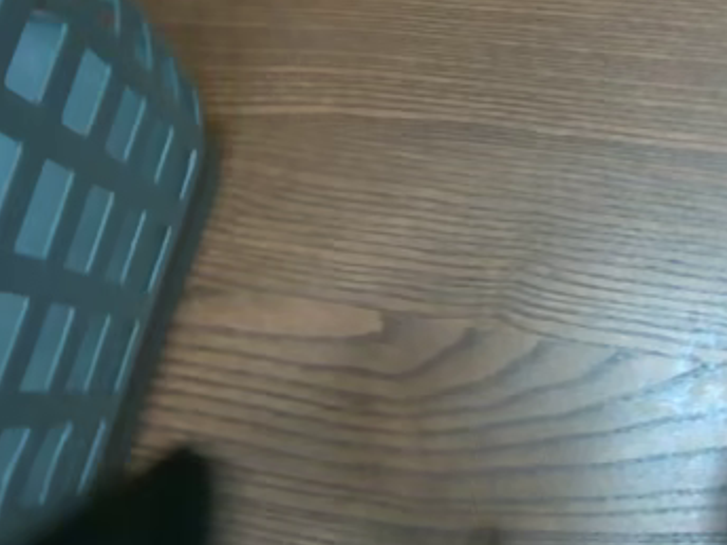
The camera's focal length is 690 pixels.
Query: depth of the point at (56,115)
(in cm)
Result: 19.7 cm
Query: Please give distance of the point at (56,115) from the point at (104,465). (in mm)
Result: 134 mm
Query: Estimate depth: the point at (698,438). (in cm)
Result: 25.4 cm
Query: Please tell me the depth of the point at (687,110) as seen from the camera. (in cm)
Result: 27.9 cm
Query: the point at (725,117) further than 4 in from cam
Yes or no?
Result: yes
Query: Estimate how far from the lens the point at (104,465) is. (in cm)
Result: 27.0 cm
